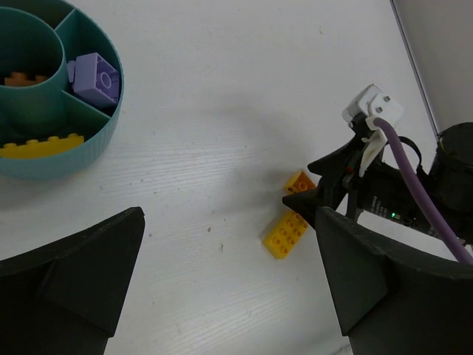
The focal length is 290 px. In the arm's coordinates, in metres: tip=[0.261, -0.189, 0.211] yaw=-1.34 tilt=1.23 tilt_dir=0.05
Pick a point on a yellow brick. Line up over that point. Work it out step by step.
Yellow brick: at (284, 236)
Going straight down, the gripper lands at: (154, 243)
Gap right in the image ≈ 0.162 m
Gap up in the image ≈ 0.013 m
Image right, in the arm's axes = (cos(yaw), sin(yaw)) = (cos(-1.34), sin(-1.34)) = (0.229, -0.973)
Image up, in the arm's axes = (-sin(yaw), cos(yaw)) = (0.973, 0.229)
Move = gap right * image right + gap up * image up = 0.162 * (0.229, -0.973) + 0.013 * (0.973, 0.229) = (0.050, -0.155) m
New position = tip + move = (0.261, -0.189) + (0.050, -0.155) = (0.311, -0.344) m
Length of the move = sqrt(0.050^2 + (-0.155)^2) = 0.163 m
Lined up to begin with (within 0.02 m)? 0.163 >= 0.02, so no
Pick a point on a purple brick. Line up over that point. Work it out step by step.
Purple brick: at (96, 85)
Going straight down, the gripper lands at: (154, 243)
Gap right in the image ≈ -0.075 m
Gap up in the image ≈ 0.116 m
Image right, in the arm's axes = (cos(yaw), sin(yaw)) = (cos(-1.34), sin(-1.34)) = (0.229, -0.973)
Image up, in the arm's axes = (-sin(yaw), cos(yaw)) = (0.973, 0.229)
Move = gap right * image right + gap up * image up = -0.075 * (0.229, -0.973) + 0.116 * (0.973, 0.229) = (0.096, 0.100) m
New position = tip + move = (0.261, -0.189) + (0.096, 0.100) = (0.357, -0.089) m
Length of the move = sqrt(0.096^2 + 0.100^2) = 0.139 m
Lined up to begin with (within 0.02 m)? 0.139 >= 0.02, so no
